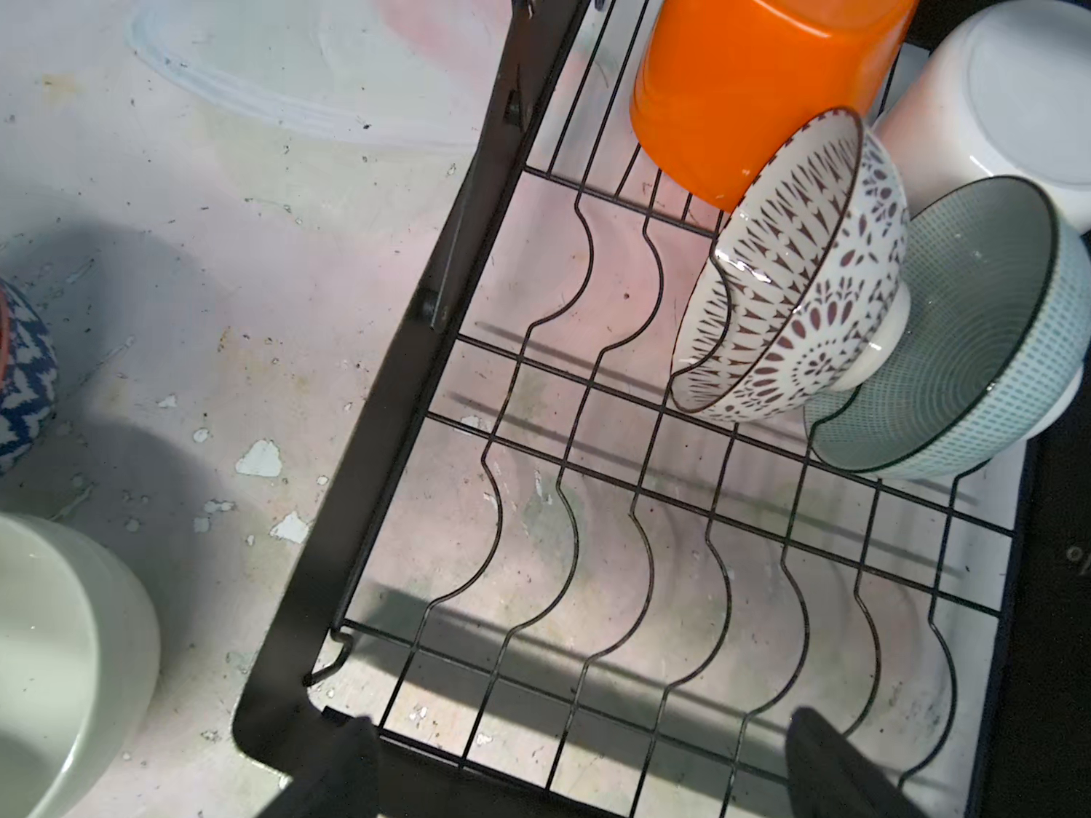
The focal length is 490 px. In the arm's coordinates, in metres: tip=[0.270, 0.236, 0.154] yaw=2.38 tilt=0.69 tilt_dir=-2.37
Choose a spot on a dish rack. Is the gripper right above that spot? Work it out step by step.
Dish rack: at (591, 577)
Going straight down, the gripper lands at: (564, 638)
Offset right in the picture ≈ 0.013 m
Offset up in the picture ≈ 0.026 m
Picture right, in the arm's axes = (cos(yaw), sin(yaw)) = (cos(2.38), sin(2.38)) = (-0.724, 0.690)
Picture up, in the arm's axes = (-sin(yaw), cos(yaw)) = (-0.690, -0.724)
Move = offset right · picture right + offset up · picture up = 0.013 · (-0.724, 0.690) + 0.026 · (-0.690, -0.724) = (-0.027, -0.010) m
New position = tip + move = (0.270, 0.236) + (-0.027, -0.010) = (0.243, 0.226) m
Distance to move = √((-0.027)² + (-0.010)²) = 0.029 m
Lined up (within 0.02 m)? 0.029 ≥ 0.02, so no
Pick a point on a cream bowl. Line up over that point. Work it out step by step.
Cream bowl: at (9, 613)
Going straight down, the gripper lands at: (564, 638)
Offset right in the picture ≈ -0.254 m
Offset up in the picture ≈ 0.007 m
Picture right, in the arm's axes = (cos(yaw), sin(yaw)) = (cos(2.38), sin(2.38)) = (-0.724, 0.690)
Picture up, in the arm's axes = (-sin(yaw), cos(yaw)) = (-0.690, -0.724)
Move = offset right · picture right + offset up · picture up = -0.254 · (-0.724, 0.690) + 0.007 · (-0.690, -0.724) = (0.179, -0.180) m
New position = tip + move = (0.270, 0.236) + (0.179, -0.180) = (0.449, 0.056) m
Distance to move = √(0.179² + (-0.180)²) = 0.254 m
Lined up before moving (within 0.02 m)? 0.254 ≥ 0.02, so no
